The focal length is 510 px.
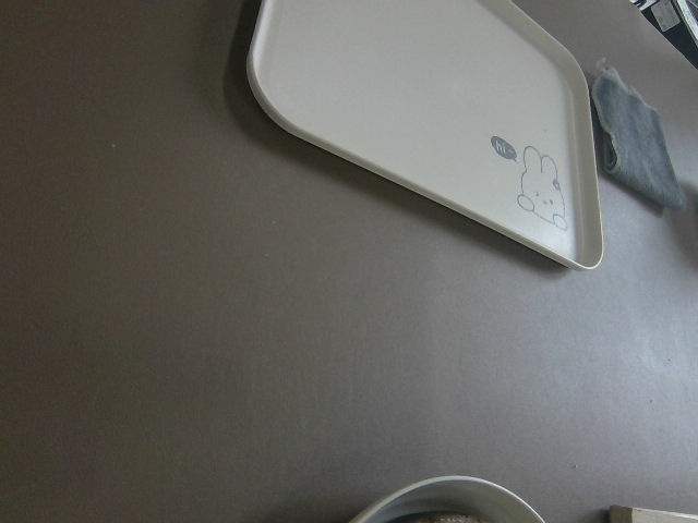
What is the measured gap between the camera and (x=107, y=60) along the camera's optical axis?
0.732ft

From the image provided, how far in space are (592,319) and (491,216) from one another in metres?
0.12

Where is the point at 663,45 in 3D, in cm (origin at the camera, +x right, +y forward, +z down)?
(40.0, 64.1, -28.0)

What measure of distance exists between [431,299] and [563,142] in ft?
0.74

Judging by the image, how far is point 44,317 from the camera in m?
0.18

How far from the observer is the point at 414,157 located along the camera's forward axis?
0.32m

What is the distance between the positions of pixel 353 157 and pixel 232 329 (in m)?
0.11

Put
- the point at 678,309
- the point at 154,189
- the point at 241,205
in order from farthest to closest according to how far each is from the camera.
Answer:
the point at 678,309, the point at 241,205, the point at 154,189

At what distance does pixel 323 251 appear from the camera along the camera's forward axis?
0.26 m

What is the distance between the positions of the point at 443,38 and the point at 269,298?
247 mm

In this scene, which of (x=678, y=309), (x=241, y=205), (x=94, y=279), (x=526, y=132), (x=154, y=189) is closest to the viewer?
(x=94, y=279)

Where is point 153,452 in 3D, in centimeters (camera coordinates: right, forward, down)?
(-7.5, 19.3, 7.2)

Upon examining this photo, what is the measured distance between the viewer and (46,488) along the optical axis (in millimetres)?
171

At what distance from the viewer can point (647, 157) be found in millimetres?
500

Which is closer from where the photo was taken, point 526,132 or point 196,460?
point 196,460

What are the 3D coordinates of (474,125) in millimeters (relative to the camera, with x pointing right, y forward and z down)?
(90, 363, -99)

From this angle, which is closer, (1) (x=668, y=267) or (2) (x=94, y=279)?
(2) (x=94, y=279)

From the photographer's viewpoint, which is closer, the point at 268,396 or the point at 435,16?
the point at 268,396

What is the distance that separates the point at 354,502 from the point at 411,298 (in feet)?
0.36

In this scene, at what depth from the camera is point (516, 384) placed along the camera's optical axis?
317 millimetres

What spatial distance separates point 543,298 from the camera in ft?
1.17

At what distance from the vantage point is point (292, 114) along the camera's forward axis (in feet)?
0.89

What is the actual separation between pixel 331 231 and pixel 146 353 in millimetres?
111
